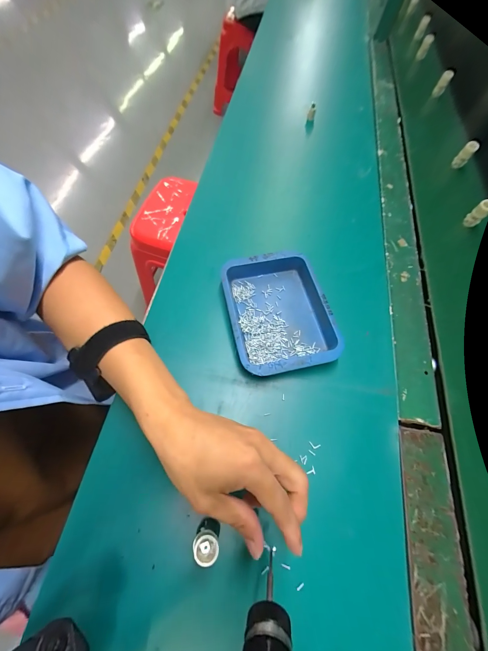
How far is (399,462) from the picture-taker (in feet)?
0.890

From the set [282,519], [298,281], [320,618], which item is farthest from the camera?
[298,281]

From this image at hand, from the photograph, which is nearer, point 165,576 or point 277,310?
point 165,576

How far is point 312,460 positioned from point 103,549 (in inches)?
8.15

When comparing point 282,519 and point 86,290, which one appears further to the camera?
point 86,290

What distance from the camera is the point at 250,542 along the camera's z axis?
194 mm

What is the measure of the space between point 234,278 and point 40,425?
26.9 cm

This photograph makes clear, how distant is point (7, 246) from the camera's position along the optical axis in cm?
19.2

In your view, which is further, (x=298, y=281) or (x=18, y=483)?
(x=298, y=281)

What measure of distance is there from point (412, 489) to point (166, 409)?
25.2 centimetres

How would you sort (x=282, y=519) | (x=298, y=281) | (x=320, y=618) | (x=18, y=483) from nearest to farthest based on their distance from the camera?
1. (x=282, y=519)
2. (x=320, y=618)
3. (x=18, y=483)
4. (x=298, y=281)

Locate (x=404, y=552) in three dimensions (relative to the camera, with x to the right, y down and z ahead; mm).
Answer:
(145, 205, 239)

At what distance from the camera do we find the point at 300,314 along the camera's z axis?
0.330 metres

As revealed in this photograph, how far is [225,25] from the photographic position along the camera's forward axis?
1140mm

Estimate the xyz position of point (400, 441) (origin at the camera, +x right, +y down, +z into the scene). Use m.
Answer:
(0.166, 0.122, 0.280)

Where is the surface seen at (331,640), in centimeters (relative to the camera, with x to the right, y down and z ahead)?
(7.1, 25.6, 21.5)

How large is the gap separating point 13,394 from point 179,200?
0.736 m

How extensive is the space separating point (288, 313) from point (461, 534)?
273 mm

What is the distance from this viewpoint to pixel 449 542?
24.4 centimetres

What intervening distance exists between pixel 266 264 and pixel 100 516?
32.3 cm

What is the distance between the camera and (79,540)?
233mm

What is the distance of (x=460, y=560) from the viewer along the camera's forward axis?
240 mm

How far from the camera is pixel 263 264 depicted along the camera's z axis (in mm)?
349
